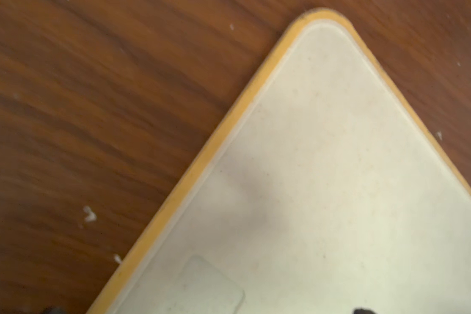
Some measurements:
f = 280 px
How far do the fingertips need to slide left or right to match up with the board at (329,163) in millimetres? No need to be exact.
right by 59
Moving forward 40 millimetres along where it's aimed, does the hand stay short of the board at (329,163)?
Yes
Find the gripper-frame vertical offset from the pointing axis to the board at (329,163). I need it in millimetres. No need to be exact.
up by 19
